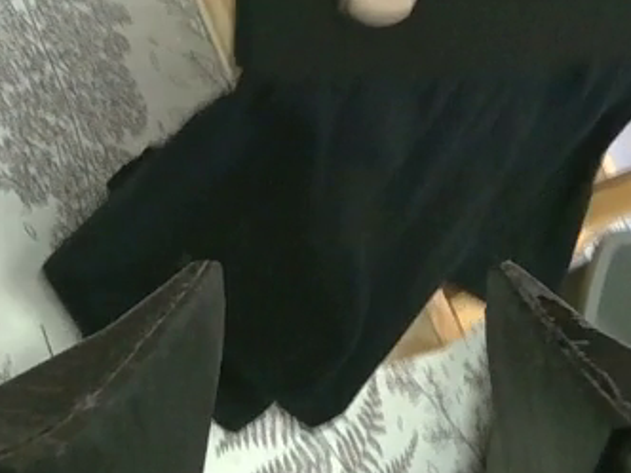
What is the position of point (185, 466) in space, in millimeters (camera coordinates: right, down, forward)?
(-18, 33, 121)

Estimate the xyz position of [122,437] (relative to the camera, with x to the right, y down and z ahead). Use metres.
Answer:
(-0.020, 0.021, 0.090)

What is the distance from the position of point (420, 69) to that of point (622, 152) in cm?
49.9

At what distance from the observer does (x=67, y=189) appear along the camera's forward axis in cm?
29.1

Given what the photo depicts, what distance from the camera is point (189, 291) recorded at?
127 mm

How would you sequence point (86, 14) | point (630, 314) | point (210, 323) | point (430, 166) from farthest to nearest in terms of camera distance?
point (630, 314)
point (86, 14)
point (430, 166)
point (210, 323)

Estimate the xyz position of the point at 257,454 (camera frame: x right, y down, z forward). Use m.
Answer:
(-0.021, 0.082, 0.317)

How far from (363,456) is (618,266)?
0.700 ft

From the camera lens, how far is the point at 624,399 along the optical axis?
8.4cm

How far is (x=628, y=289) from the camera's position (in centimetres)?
49.3

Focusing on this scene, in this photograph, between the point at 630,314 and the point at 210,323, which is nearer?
the point at 210,323

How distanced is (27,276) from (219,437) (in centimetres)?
9.1

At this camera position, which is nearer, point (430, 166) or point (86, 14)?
point (430, 166)

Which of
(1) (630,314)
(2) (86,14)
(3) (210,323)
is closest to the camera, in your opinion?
(3) (210,323)

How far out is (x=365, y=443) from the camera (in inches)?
14.08

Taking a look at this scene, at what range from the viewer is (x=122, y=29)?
32.7cm

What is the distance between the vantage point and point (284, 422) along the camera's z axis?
331mm

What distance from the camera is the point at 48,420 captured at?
0.262 ft

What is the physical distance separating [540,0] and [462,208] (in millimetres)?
62

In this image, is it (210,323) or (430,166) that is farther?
(430,166)

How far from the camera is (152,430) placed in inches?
4.03

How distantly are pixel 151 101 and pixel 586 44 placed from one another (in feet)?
0.558

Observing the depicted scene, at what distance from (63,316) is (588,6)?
0.634ft
